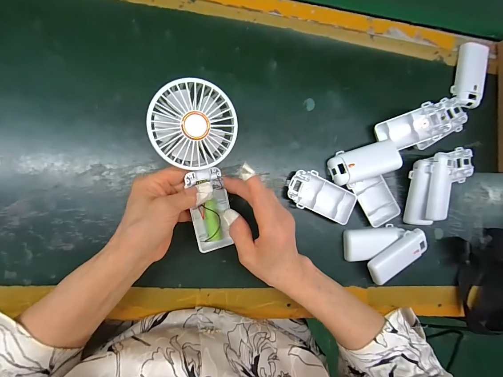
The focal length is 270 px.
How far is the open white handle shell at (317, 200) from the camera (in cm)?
36.2
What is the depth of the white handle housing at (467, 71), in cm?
41.1
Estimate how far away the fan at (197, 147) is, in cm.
28.8
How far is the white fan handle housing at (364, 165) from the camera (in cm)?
36.4
